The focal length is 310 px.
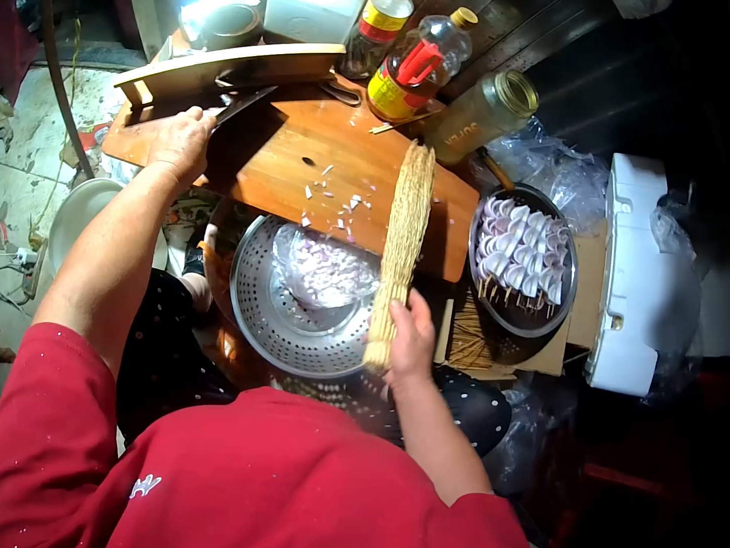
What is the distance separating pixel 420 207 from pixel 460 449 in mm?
347

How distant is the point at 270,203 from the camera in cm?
50.5

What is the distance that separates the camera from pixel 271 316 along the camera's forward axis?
0.596 metres

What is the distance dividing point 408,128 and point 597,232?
25.07 inches

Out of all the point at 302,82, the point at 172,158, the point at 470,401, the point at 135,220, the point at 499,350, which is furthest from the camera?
the point at 499,350

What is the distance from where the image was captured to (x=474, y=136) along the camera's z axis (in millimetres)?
497

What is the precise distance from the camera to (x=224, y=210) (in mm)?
572

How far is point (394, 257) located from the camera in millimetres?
429

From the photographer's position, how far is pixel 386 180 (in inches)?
22.57

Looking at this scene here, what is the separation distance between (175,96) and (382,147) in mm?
446

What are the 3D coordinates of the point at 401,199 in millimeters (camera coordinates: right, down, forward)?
(55, -110, 450)

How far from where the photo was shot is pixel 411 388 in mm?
364

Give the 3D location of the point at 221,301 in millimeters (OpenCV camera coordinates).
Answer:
(-285, 56, 564)

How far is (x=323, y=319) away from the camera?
648mm

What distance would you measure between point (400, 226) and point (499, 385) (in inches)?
27.42

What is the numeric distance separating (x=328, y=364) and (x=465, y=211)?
0.423 m

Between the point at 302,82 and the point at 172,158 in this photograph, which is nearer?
the point at 172,158

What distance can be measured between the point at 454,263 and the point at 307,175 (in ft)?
1.137

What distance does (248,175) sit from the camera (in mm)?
486

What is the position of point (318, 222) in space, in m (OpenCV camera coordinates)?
(-0.081, -0.090, 0.535)

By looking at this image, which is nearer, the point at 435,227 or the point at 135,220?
the point at 135,220

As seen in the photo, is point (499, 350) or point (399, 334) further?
point (499, 350)

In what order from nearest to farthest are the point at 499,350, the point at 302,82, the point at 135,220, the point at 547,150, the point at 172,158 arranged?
the point at 135,220 < the point at 172,158 < the point at 302,82 < the point at 547,150 < the point at 499,350
